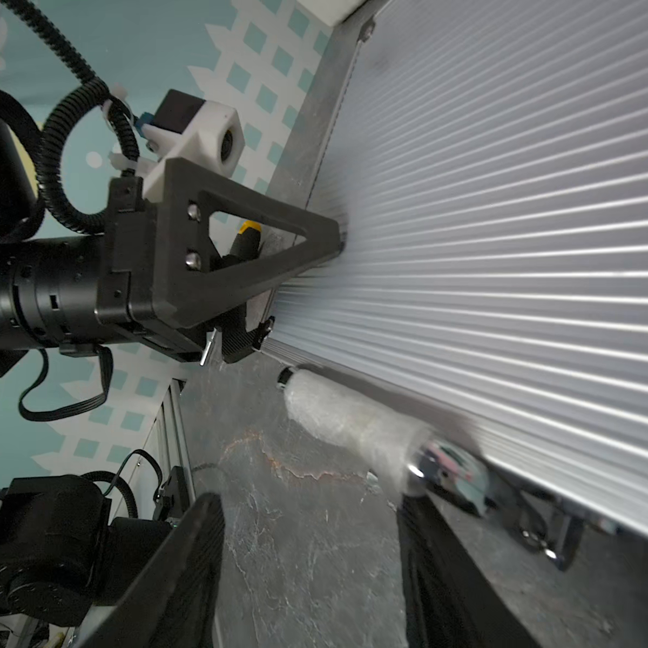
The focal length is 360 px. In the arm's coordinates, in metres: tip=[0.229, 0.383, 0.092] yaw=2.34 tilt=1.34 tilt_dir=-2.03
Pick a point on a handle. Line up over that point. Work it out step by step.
Handle: pixel (349, 418)
Where the gripper would land: (485, 554)
Gap right in the picture ≈ 0.015 m (as if seen from straight overhead; perspective puts the point's pixel left of the landing spot)
Gap up in the picture ≈ 0.023 m
Picture right, in the arm's axes = (cos(yaw), sin(yaw)) = (cos(2.34), sin(2.34)) = (-0.696, 0.718)
Picture up, in the arm's axes = (-sin(yaw), cos(yaw)) = (-0.718, -0.696)
Move = gap right × picture right + gap up × picture up = 0.015 × (-0.696, 0.718) + 0.023 × (-0.718, -0.696) = (-0.027, -0.005) m
Goal = tip + move = (0.229, 0.383) + (-0.027, -0.005) = (0.202, 0.378) m
Length of the move = √((-0.027)² + (-0.005)²) = 0.027 m
Already lined up (within 0.02 m)? 0.027 ≥ 0.02, so no
